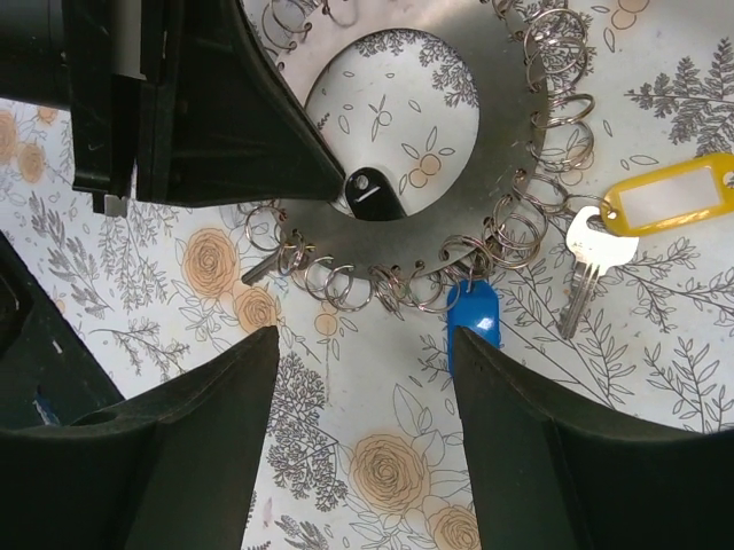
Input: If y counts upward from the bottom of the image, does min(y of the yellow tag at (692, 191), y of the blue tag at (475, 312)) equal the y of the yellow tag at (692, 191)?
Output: No.
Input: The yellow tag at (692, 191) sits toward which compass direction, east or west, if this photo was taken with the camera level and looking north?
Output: East.
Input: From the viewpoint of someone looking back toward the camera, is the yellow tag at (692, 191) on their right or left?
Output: Left.
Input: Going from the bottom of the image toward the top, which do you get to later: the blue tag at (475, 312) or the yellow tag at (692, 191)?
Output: The yellow tag.
